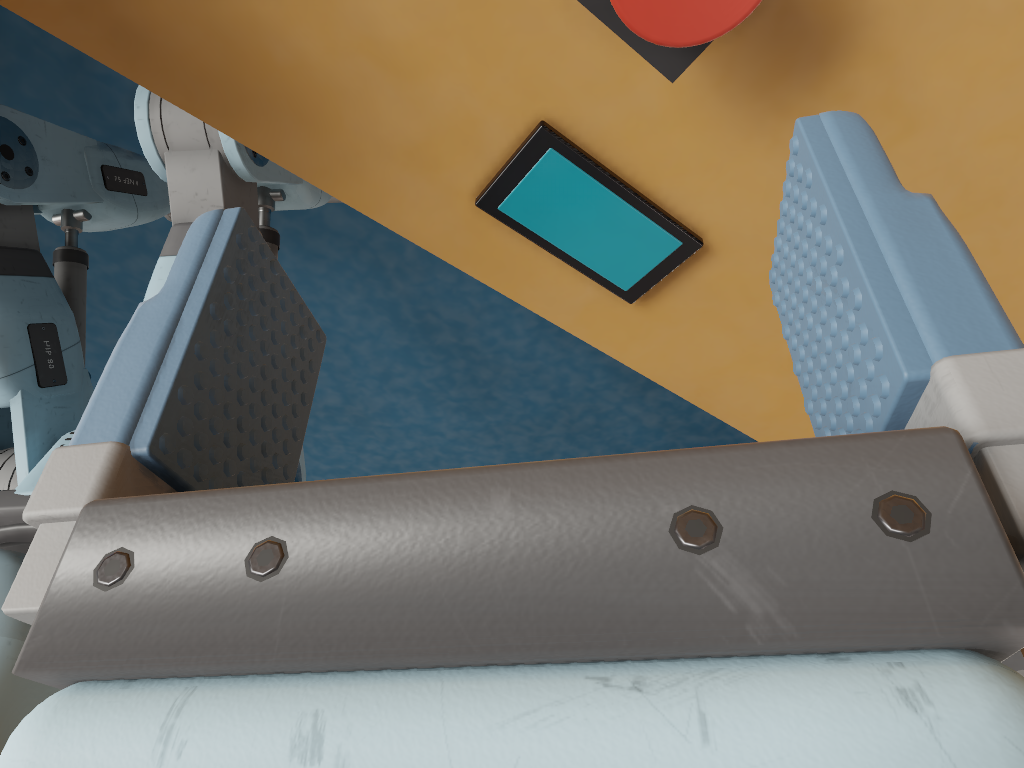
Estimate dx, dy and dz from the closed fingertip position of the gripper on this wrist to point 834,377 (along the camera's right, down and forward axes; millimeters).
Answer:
(46, 26, -29)

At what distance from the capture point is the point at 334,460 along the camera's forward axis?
222.5 centimetres

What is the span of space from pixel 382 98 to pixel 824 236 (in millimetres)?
341

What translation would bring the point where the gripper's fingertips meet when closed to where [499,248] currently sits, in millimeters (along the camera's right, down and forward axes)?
(-10, -67, 335)

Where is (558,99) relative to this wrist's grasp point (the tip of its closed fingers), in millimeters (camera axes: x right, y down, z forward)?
(25, -136, 253)

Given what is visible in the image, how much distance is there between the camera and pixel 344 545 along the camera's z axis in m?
0.068

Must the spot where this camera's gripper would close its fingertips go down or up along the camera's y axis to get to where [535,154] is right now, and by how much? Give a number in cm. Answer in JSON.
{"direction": "up", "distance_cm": 11.0}

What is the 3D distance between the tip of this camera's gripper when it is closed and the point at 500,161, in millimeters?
305

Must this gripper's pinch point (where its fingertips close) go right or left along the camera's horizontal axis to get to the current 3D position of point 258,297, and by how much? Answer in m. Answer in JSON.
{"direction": "left", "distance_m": 0.048}

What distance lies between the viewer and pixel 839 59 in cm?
36.0

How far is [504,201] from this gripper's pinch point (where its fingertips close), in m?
0.309

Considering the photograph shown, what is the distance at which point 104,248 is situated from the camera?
5.146ft

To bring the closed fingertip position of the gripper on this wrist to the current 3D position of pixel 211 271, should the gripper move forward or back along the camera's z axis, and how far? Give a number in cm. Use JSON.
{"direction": "back", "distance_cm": 1.7}

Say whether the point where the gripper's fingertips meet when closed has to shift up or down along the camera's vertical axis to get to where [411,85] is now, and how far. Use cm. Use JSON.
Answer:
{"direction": "up", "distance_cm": 14.2}

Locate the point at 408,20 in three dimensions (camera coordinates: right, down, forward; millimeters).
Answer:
(-54, -191, 351)

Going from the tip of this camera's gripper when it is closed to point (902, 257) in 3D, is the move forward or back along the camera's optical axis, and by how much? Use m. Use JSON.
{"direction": "back", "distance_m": 0.045}

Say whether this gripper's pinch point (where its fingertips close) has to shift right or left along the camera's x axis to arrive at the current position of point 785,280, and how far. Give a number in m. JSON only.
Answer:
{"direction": "right", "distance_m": 0.047}

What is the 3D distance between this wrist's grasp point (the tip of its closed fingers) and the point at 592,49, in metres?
0.281

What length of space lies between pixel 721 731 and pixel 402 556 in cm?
3.2

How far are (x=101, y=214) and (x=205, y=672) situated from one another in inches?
46.48
